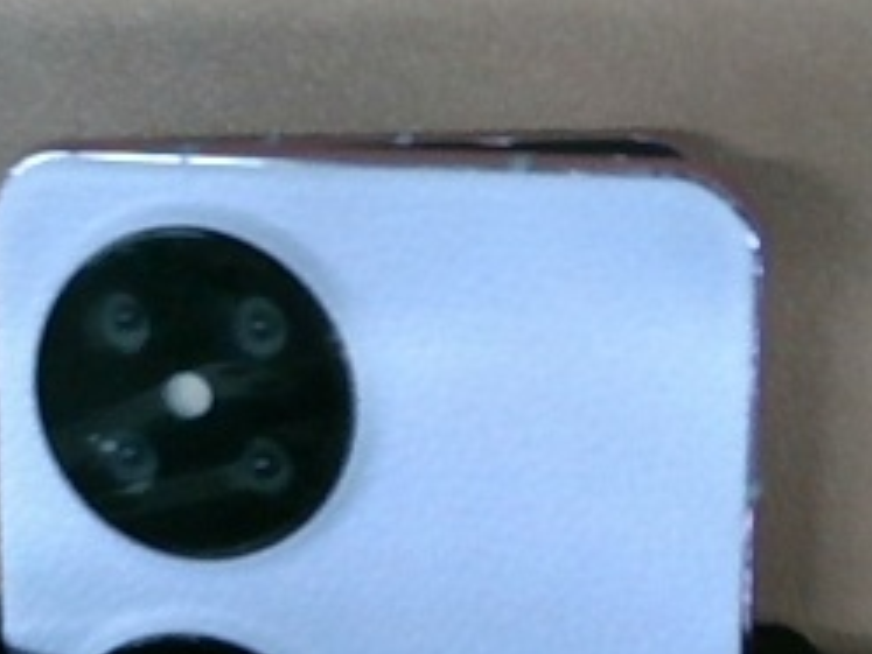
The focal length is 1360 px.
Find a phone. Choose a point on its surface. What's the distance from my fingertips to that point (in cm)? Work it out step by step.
Where the fingertips would meet: pixel (399, 627), depth ≈ 16.4 cm
Phone: pixel (376, 424), depth ≈ 12.2 cm
Ahead = object depth - fingertip depth = 12.2 - 16.4 = -4.2 cm
Right of the fingertips ≈ 0.1 cm
Down from the fingertips ≈ -3.4 cm
Straight-line distance = √(ahead² + right² + down²) = √((-4.2)² + 0.1² + (-3.4)²) = 5.4 cm
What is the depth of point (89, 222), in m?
0.124
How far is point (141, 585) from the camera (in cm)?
12.8
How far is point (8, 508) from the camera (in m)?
0.130
